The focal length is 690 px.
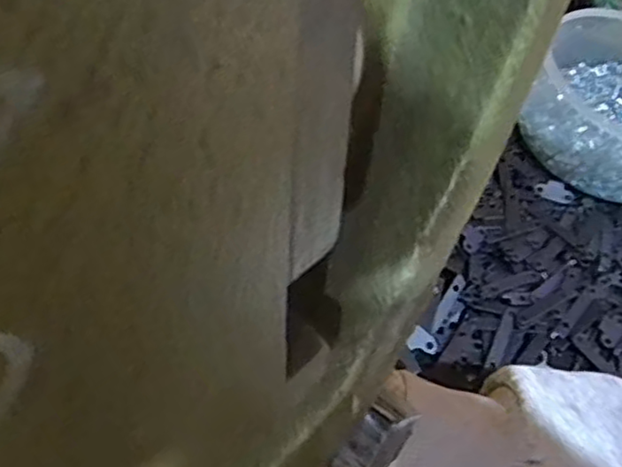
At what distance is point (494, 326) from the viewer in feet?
1.378

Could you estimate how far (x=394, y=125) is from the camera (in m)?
0.147

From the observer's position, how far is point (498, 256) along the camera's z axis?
45.3cm

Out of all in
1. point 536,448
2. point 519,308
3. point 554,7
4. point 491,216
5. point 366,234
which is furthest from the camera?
point 491,216

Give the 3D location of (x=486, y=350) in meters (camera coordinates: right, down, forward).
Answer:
(0.107, 0.072, 0.414)

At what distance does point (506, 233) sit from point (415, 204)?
340 millimetres

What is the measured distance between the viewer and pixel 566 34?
22.89 inches

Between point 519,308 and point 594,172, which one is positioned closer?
point 519,308

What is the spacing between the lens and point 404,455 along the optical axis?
0.280 metres

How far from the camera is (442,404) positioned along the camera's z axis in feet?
0.980

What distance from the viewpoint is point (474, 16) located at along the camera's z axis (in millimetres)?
134

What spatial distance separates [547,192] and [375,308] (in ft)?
1.295

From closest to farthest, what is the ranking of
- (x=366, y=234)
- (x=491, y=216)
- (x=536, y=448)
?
1. (x=366, y=234)
2. (x=536, y=448)
3. (x=491, y=216)

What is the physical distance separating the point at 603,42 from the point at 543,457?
1.378ft

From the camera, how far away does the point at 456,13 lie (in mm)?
136

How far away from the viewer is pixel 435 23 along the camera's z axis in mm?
139

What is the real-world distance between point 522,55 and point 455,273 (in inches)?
12.29

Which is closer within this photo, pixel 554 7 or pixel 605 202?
pixel 554 7

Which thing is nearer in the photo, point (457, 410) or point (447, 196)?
point (447, 196)

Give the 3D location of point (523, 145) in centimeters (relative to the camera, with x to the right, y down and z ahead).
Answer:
(16.4, -6.7, 52.7)

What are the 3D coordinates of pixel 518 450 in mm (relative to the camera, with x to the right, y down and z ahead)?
(86, 89, 277)

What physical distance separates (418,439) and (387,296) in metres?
0.158
